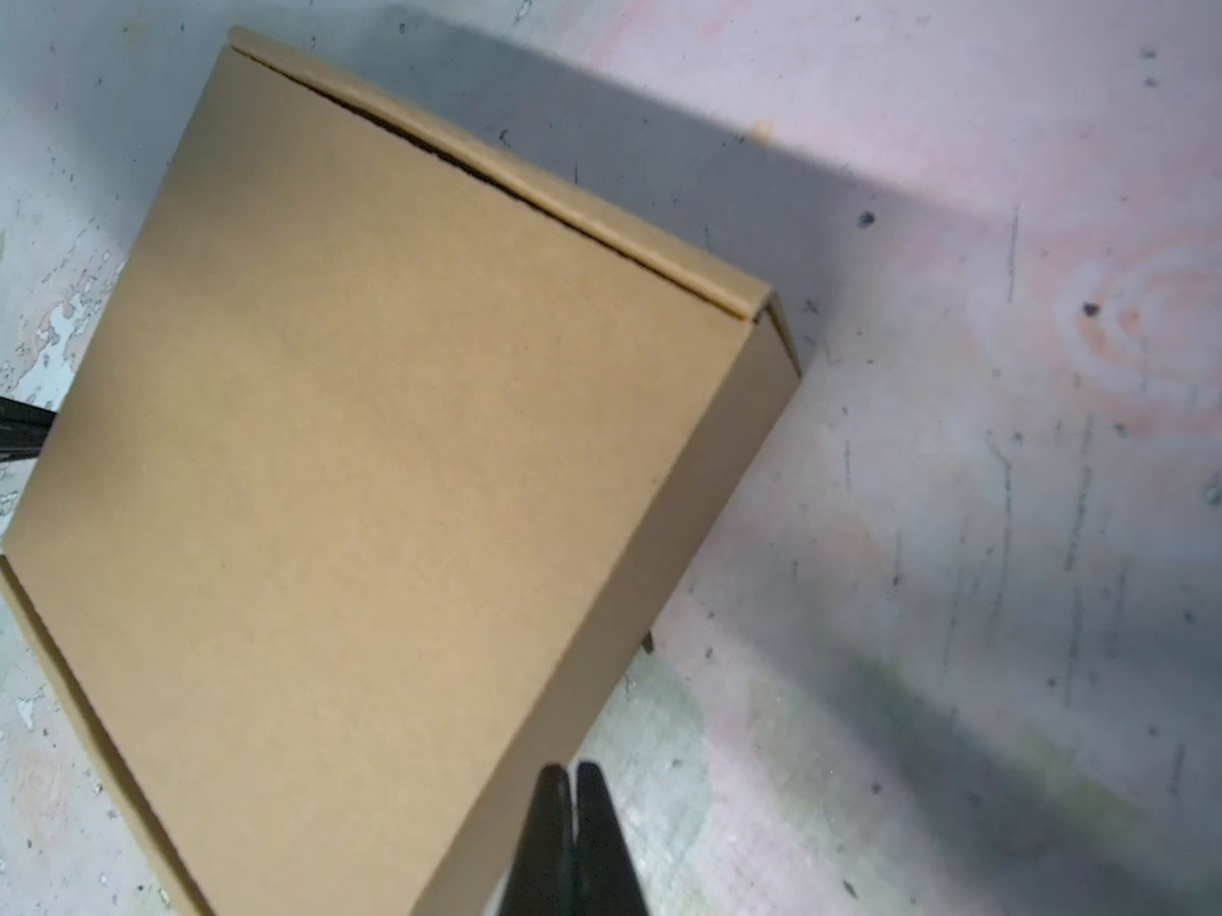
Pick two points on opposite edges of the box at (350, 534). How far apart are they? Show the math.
Actual size ≈ 15.4 cm
Endpoints: (170, 898), (533, 169)
Apparent size = √((533 − 170)² + (898 − 169)²) = 814 px
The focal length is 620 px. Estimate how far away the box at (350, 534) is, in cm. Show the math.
Depth = focal length × actual size ÷ apparent size = 620 × 15.4 ÷ 814 = 11.7 cm
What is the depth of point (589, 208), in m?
0.11
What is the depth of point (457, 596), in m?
0.11
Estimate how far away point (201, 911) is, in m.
0.12
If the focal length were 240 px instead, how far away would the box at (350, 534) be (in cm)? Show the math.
Depth = focal length × actual size ÷ apparent size = 240 × 15.4 ÷ 814 = 4.5 cm
